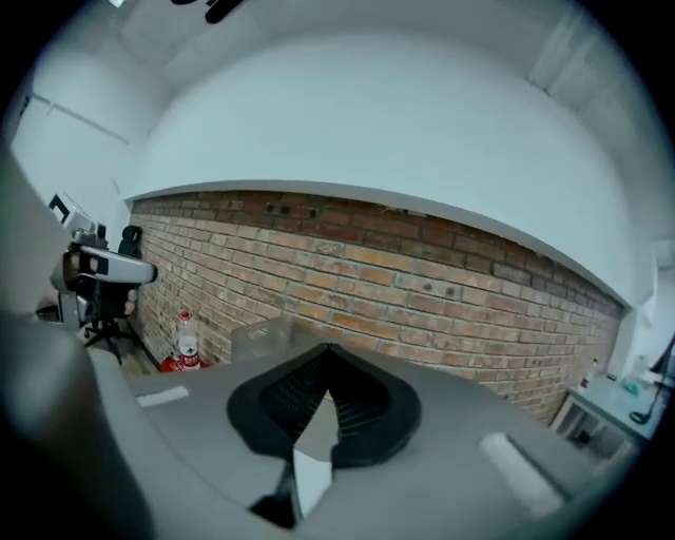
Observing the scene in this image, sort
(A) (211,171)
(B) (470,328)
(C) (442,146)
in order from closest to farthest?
(C) (442,146) → (B) (470,328) → (A) (211,171)

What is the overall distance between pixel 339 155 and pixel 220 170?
0.485 m

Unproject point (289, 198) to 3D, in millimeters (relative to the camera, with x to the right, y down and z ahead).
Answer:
(-176, -270, 591)

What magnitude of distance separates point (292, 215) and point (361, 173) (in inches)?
11.95

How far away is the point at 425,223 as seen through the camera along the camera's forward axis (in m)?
0.491

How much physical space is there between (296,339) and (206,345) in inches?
21.82

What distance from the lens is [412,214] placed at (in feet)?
1.640

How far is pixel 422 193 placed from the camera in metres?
0.368

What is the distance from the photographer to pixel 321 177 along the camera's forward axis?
16.56 inches

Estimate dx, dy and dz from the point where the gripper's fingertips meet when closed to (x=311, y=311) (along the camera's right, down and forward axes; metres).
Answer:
(-0.073, 0.106, 0.446)

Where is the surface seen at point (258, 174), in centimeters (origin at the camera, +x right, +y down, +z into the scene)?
(-25.2, -31.1, 46.4)

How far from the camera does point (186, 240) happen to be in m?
0.717

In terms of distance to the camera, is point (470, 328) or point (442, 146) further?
point (470, 328)

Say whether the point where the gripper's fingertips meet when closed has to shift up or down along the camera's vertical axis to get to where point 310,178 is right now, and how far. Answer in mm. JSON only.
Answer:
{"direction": "up", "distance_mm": 310}

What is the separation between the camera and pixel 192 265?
0.692m

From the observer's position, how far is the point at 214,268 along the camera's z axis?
65.3 cm

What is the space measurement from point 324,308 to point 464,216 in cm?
53.5

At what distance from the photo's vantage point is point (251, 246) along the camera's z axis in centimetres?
61.5

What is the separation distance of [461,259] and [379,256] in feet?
0.961

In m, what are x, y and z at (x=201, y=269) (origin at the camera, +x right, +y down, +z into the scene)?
(-0.668, 0.012, 0.673)

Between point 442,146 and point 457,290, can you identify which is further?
point 457,290

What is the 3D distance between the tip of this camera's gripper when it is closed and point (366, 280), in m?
0.433

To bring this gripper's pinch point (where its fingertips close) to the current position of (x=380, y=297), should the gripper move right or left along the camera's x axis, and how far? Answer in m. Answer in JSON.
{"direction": "right", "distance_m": 0.160}

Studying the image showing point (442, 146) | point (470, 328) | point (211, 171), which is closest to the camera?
point (442, 146)

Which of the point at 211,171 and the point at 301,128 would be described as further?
the point at 211,171

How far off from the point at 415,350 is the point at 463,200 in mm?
493

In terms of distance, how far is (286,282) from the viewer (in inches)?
22.71
